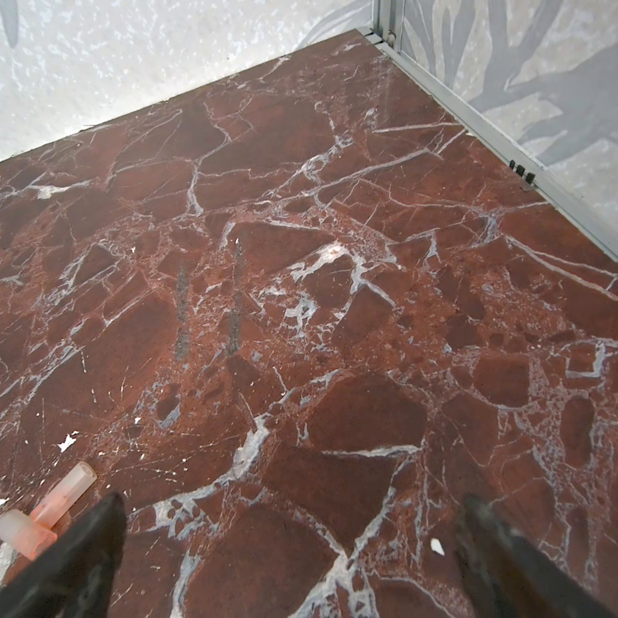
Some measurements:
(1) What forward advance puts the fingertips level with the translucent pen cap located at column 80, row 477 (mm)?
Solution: about 93 mm
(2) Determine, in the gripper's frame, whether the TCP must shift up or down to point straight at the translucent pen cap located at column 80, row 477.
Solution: down
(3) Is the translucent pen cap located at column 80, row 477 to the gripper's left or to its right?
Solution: left
